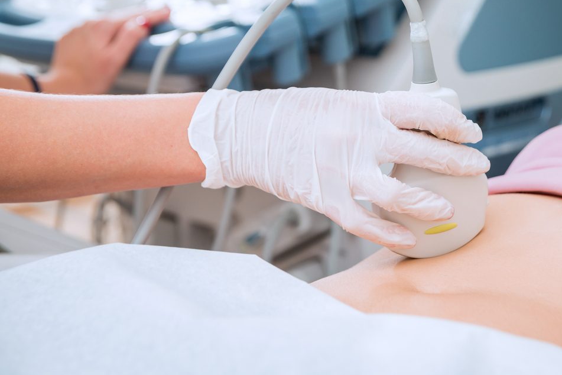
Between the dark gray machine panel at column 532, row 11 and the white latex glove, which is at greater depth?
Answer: dark gray machine panel
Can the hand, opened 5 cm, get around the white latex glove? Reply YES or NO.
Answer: NO.
